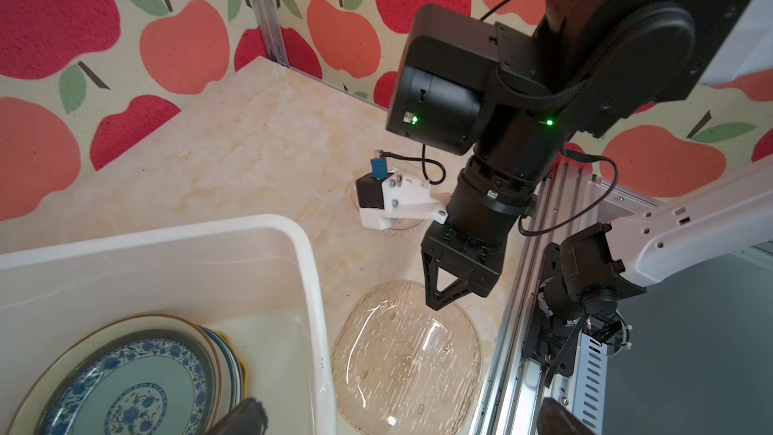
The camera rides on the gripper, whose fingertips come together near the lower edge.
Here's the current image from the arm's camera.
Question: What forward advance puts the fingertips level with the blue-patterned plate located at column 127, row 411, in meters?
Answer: 0.131 m

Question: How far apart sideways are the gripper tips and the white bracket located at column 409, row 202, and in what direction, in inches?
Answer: Right by 0.5 in

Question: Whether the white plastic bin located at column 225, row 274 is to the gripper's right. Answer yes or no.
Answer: No

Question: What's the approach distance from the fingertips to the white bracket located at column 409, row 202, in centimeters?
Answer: 19.1 cm

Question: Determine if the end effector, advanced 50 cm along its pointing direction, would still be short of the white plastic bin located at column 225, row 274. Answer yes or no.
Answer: No

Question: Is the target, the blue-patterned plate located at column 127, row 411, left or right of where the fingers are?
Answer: Left

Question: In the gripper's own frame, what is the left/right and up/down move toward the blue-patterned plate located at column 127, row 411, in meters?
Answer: Left by 0.275 m; down by 0.183 m

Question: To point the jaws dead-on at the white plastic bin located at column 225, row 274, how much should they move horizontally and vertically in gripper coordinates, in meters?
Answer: Left by 0.181 m; down by 0.072 m

